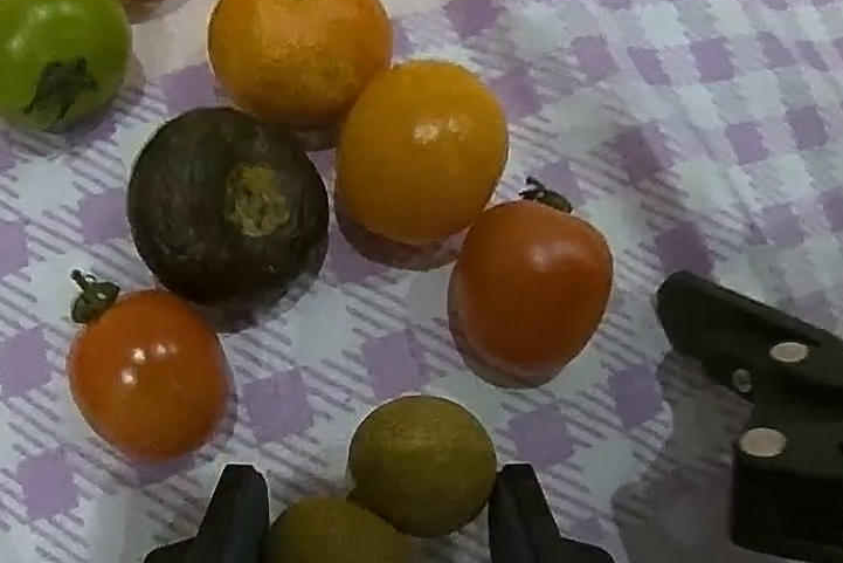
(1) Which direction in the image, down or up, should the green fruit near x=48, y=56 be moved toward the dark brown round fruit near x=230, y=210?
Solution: down
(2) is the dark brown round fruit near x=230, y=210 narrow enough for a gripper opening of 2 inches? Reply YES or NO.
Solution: YES
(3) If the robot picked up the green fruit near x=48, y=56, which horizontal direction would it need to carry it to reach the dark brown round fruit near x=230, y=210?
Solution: right
